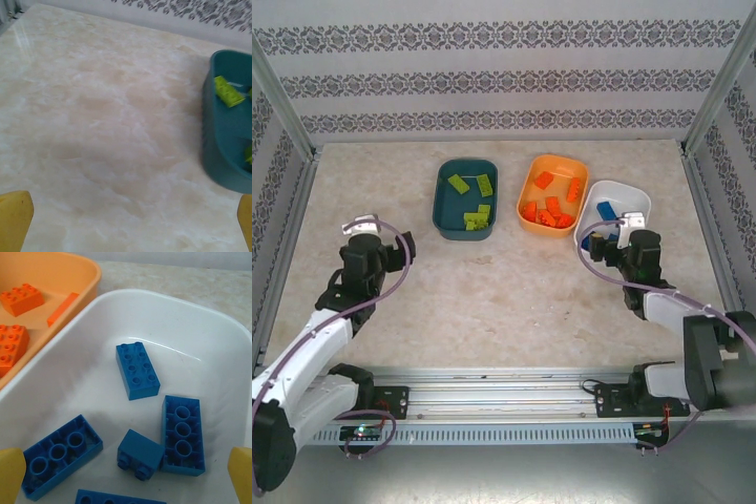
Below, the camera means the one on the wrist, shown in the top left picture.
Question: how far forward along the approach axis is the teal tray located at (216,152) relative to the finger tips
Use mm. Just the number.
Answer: 135

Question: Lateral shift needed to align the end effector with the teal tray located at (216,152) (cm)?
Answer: 9.5 right

